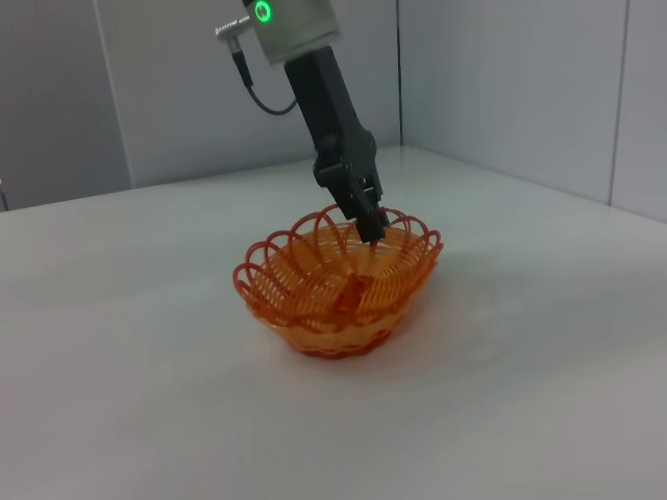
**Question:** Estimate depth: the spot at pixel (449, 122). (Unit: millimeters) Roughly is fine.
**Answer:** 841

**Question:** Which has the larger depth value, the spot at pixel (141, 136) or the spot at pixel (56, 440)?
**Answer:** spot at pixel (141, 136)

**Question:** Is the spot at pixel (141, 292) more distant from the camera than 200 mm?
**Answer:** yes

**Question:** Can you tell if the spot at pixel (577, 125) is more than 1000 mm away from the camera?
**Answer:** no

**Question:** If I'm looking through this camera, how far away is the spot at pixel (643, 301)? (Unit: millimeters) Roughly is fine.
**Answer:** 428

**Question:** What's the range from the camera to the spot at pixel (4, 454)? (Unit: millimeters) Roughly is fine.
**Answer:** 320

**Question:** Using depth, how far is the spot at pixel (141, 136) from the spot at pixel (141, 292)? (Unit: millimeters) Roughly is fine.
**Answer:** 381

